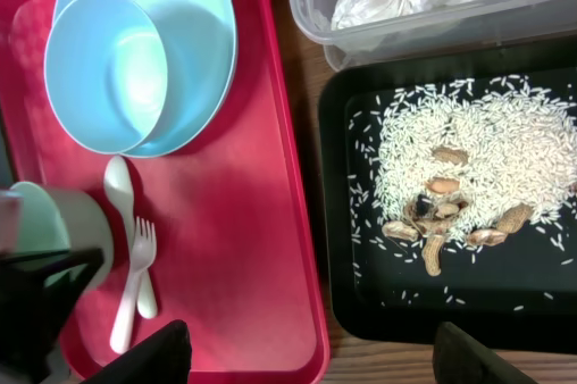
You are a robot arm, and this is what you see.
How far is the white fork at pixel (144, 238) from where the fingertips are? I need it in meters. Digits only.
Answer:
0.288
